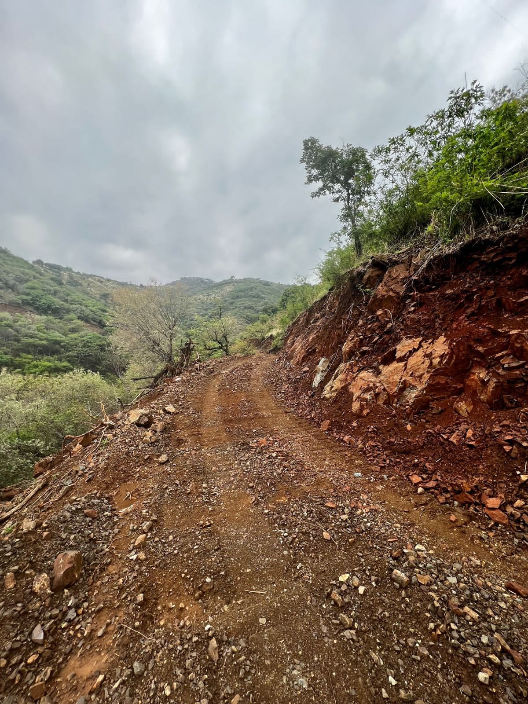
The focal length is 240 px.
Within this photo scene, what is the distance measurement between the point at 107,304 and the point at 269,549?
65287 millimetres

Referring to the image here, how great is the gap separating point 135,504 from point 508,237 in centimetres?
708

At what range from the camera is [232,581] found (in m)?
2.40

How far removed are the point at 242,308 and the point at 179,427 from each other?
1724 inches

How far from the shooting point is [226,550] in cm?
271

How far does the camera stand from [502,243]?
3955 mm

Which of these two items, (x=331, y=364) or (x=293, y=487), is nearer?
(x=293, y=487)

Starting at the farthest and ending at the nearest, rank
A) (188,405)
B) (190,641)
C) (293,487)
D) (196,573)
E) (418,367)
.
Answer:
(188,405) > (418,367) > (293,487) > (196,573) > (190,641)

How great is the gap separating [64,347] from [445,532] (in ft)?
119

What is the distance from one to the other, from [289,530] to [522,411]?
3.34 meters

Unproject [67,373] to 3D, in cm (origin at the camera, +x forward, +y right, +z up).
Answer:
(1438, -1176, -131)

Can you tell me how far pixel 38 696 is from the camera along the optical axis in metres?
1.59

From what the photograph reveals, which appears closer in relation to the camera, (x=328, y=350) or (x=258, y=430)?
(x=258, y=430)

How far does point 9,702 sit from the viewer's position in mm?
1561

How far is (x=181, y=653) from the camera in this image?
6.08 feet

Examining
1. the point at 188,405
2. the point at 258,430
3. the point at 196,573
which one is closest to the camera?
the point at 196,573

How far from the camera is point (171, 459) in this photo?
4465mm

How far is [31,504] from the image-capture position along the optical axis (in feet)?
10.9

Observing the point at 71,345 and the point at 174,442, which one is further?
the point at 71,345

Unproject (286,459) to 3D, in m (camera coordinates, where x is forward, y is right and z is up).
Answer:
(4.33, 0.40, -1.93)

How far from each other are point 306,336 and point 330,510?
787 cm

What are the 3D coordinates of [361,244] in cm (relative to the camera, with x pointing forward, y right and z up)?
(928, 379, 417)

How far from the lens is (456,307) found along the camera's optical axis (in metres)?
4.35
